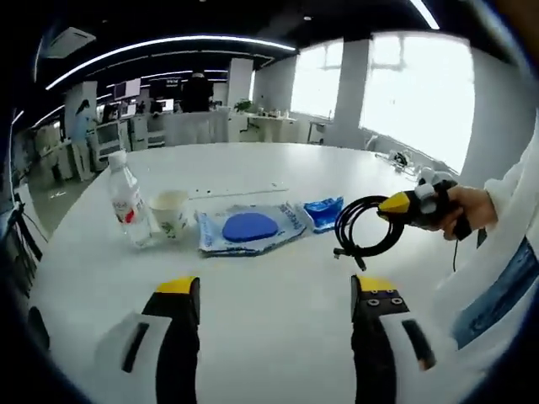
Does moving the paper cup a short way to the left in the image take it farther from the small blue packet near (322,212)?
Yes
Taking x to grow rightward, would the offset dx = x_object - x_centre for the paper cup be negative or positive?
Negative
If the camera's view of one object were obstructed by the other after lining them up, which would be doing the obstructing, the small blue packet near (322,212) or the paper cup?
The paper cup
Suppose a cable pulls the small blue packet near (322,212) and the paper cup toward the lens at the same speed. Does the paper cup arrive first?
Yes
